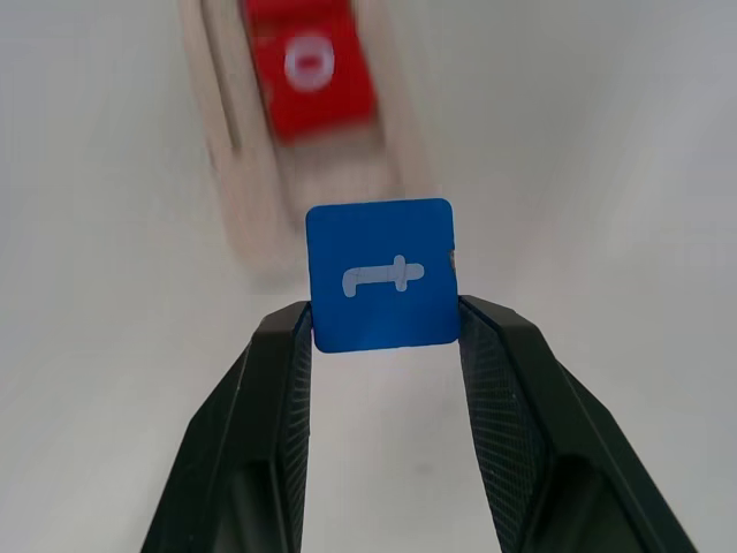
| the point at (270,254) observed depth | 13.9 centimetres. |
| Euclidean the point at (355,239)–the point at (257,242) | 5.3 centimetres. |
| Euclidean the point at (270,254)–the point at (377,228) | 5.3 centimetres. |
| range to the point at (496,492) | 7.4 centimetres. |
| the point at (355,239) distance from viewpoint | 9.6 centimetres. |
| the point at (510,480) depth value | 6.8 centimetres. |
| measured depth of the point at (257,242) | 13.9 centimetres. |
| spatial distance the point at (530,399) to the point at (496,492) | 2.1 centimetres. |
